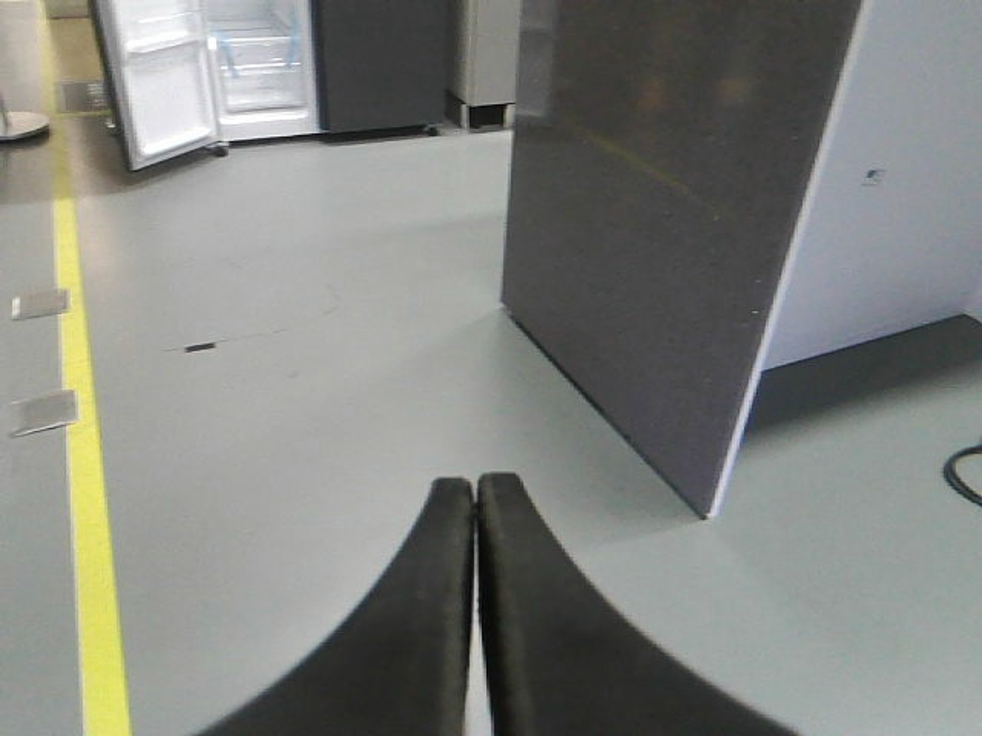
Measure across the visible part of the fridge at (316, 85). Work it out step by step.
True size ≈ 117.6 cm
Edge pixels: (106, 85), (444, 85)
Apparent size = 444 - 106 = 338 px
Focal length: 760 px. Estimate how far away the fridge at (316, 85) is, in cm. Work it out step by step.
Distance = focal length × true size / apparent size = 760 × 117.6 / 338 = 264.4 cm
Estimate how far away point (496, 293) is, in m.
1.947
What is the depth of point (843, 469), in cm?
145.8
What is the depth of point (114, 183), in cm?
242.4
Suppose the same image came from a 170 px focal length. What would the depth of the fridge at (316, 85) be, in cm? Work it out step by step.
Distance = focal length × true size / apparent size = 170 × 117.6 / 338 = 59.1 cm
